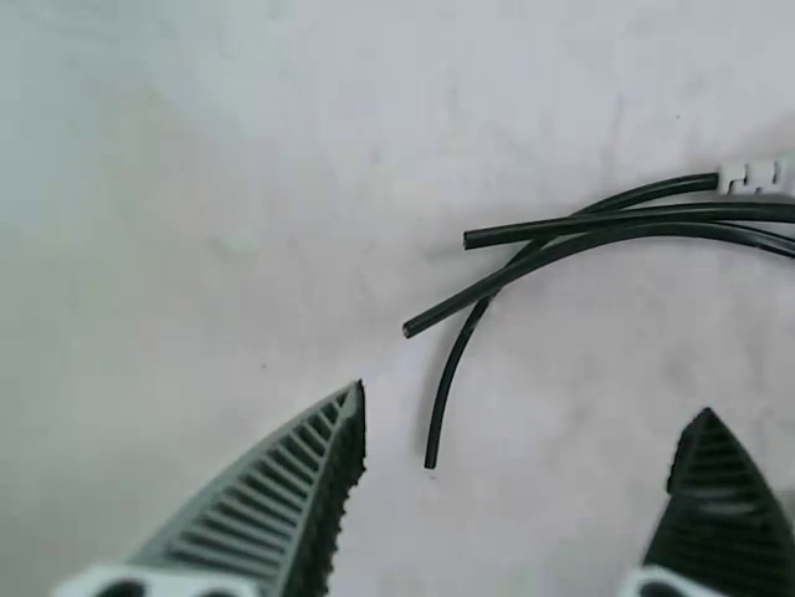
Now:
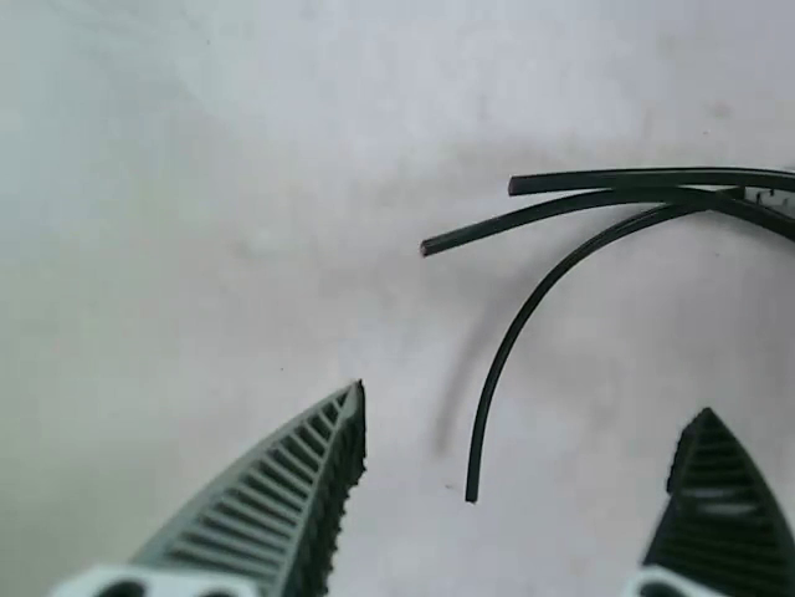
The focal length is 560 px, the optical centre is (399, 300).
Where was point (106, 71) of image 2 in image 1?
[82, 77]
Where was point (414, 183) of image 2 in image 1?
[390, 180]
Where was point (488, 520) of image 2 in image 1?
[475, 517]
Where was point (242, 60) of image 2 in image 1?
[217, 62]
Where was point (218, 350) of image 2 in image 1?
[199, 351]
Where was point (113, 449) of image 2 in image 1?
[99, 452]
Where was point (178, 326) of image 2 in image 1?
[159, 329]
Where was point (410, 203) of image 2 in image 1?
[387, 200]
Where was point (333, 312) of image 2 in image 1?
[313, 311]
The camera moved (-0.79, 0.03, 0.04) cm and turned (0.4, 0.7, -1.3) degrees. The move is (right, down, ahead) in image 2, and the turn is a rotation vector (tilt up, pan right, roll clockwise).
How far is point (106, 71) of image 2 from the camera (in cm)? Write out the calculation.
Same point in image 1: (82, 77)
Lens distortion: small
With the camera's turn undone = (82, 77) rotated by (-0.4, -0.7, 1.3) degrees = (79, 73)
Parallax in x = 79 − 106 = -27 px
Pixels from centre = 79 − 399 = -320 px
Depth = (focal length × move right − pixels from centre × move ahead) / parallax = (560 × (-0.79) − (-320) × 0.04) / (-27) = (-442.4 − (-12.8)) / (-27) = -429.6 / (-27) = 15.9 cm
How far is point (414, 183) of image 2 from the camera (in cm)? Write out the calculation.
Same point in image 1: (390, 180)
Lens distortion: small
With the camera's turn undone = (390, 180) rotated by (-0.4, -0.7, 1.3) degrees = (386, 184)
Parallax in x = 386 − 414 = -28 px
Pixels from centre = 386 − 399 = -13 px
Depth = (focal length × move right − pixels from centre × move ahead) / parallax = (560 × (-0.79) − (-13) × 0.04) / (-28) = (-442.4 − (-0.52)) / (-28) = -441.88 / (-28) = 15.8 cm
